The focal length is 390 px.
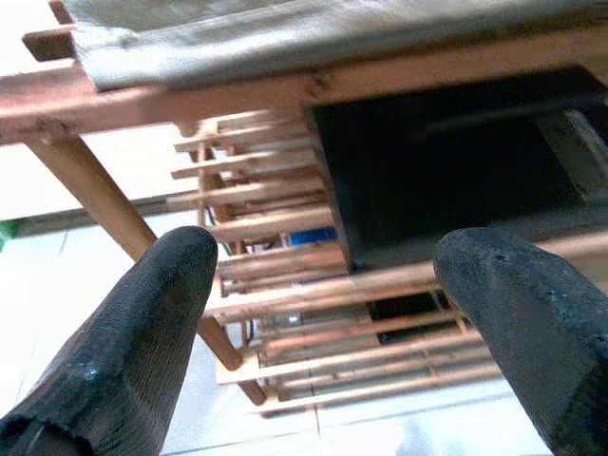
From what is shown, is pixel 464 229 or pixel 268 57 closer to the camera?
pixel 464 229

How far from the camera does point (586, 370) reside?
0.186 ft

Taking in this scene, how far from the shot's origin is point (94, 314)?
62 millimetres

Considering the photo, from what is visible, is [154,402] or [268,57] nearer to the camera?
[154,402]

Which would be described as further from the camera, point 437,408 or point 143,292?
point 437,408

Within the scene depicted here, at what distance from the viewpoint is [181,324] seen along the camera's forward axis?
77 mm

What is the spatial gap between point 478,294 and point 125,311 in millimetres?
73

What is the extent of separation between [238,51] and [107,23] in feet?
0.18

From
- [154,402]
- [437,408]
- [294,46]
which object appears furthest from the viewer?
[437,408]

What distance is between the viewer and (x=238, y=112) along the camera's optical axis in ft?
0.59

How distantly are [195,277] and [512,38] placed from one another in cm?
17.4

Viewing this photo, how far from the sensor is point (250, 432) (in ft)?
2.09

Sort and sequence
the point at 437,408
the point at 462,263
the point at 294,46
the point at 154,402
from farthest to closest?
1. the point at 437,408
2. the point at 294,46
3. the point at 462,263
4. the point at 154,402

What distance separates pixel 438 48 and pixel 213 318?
12.64 inches

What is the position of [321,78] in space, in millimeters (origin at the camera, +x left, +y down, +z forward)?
(-9, -63, 171)

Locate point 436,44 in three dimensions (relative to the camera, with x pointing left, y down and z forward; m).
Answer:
(-0.060, -0.078, 0.168)

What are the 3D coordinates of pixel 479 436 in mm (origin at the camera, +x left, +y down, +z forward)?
(-281, 346, 590)

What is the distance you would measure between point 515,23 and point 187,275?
177 millimetres

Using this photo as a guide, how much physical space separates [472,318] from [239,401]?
0.67m

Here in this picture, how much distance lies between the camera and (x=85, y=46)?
0.505 feet

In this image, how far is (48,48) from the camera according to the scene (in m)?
0.22

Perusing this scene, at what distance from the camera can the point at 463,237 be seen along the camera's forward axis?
0.296ft

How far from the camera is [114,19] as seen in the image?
15.5 cm
